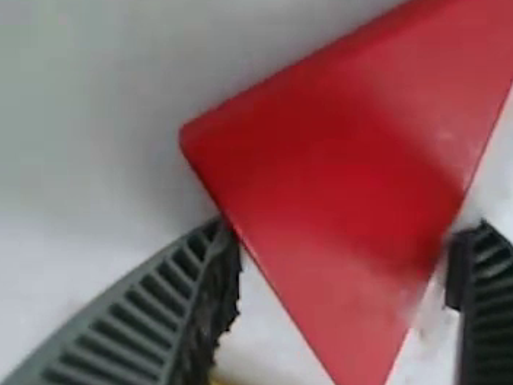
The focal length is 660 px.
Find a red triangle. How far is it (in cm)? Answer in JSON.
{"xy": [340, 165], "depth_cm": 11.3}
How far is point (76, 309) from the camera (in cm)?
12.9
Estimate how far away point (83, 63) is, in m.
0.112
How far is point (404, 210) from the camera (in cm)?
11.9
